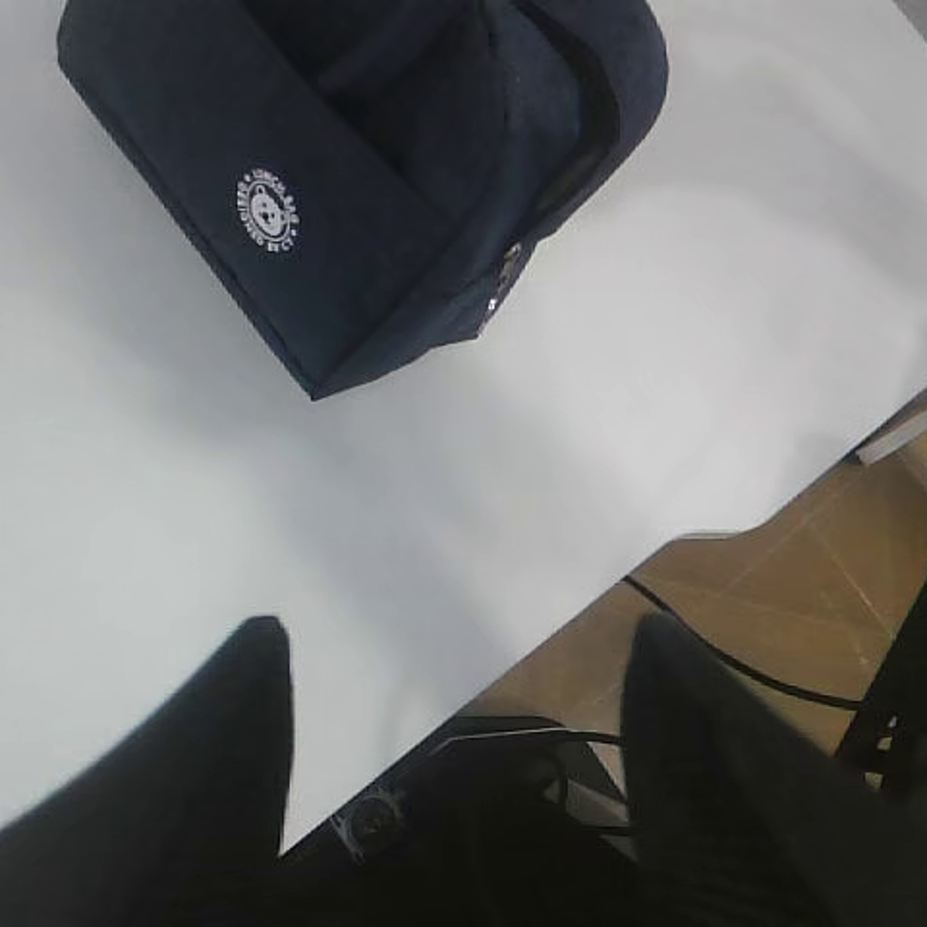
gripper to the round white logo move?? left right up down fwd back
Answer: 8.2 cm to the left, 1.5 cm up and 33.4 cm forward in the hand's frame.
